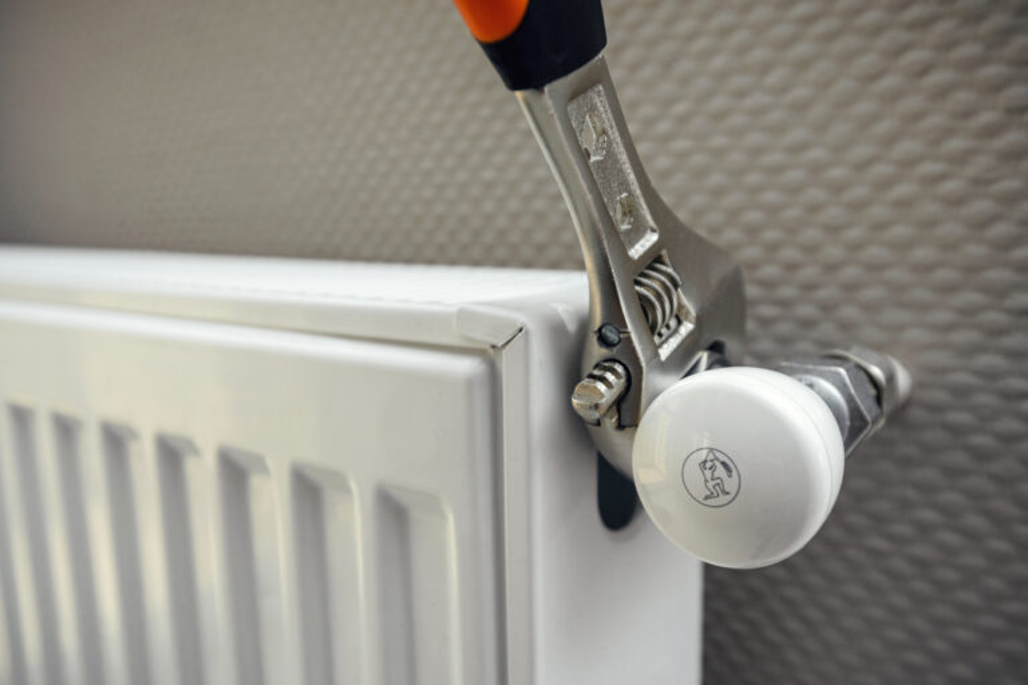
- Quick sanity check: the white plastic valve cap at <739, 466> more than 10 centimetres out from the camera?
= yep
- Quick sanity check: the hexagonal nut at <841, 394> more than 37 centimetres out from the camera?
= nope
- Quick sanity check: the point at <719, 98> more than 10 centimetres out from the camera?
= yep
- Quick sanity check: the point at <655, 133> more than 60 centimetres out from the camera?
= nope
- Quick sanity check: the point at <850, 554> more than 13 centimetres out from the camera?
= yep
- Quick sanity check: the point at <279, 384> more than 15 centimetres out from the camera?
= yep
